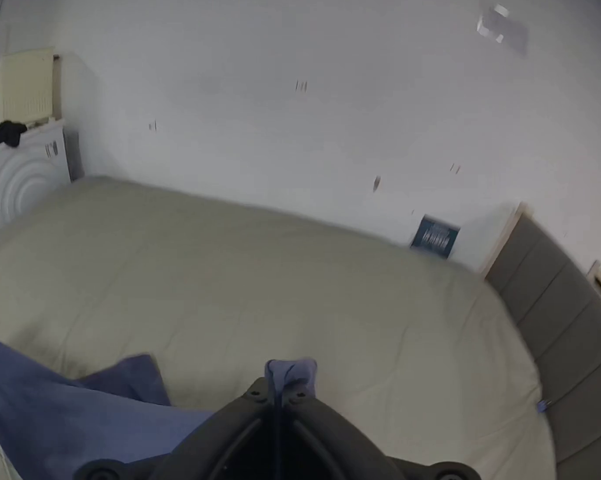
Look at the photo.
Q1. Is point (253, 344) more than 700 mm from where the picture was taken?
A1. No.

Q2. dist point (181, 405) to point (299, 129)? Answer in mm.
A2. About 879 mm.

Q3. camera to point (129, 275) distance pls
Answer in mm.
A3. About 500 mm.

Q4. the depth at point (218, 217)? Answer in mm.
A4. About 812 mm.

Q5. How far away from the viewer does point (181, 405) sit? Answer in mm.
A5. About 293 mm.

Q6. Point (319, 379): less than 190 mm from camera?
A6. No.

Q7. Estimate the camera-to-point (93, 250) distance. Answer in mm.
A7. About 543 mm.

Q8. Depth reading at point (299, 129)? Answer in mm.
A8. About 851 mm.

